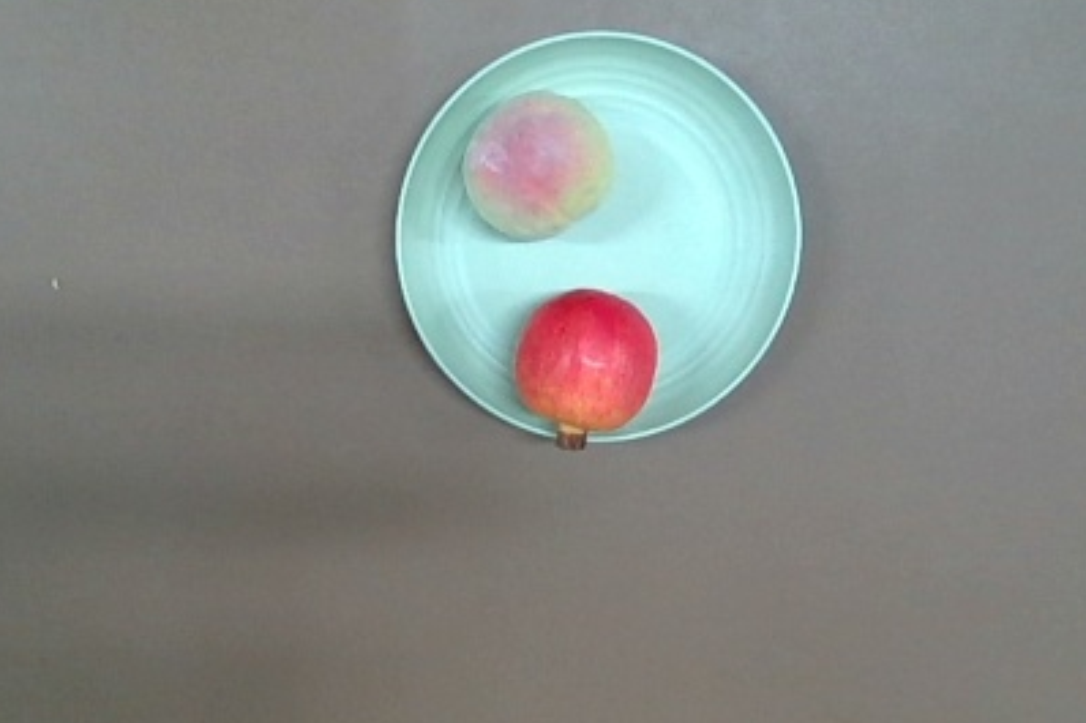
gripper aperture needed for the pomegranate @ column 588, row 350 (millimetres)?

77 millimetres

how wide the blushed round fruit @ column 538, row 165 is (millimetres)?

76 millimetres

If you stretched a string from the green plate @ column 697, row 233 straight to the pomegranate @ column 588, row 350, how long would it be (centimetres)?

10.6 centimetres

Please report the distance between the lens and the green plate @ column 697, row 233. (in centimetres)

59.8 centimetres

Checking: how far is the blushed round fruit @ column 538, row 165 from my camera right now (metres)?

0.531 metres

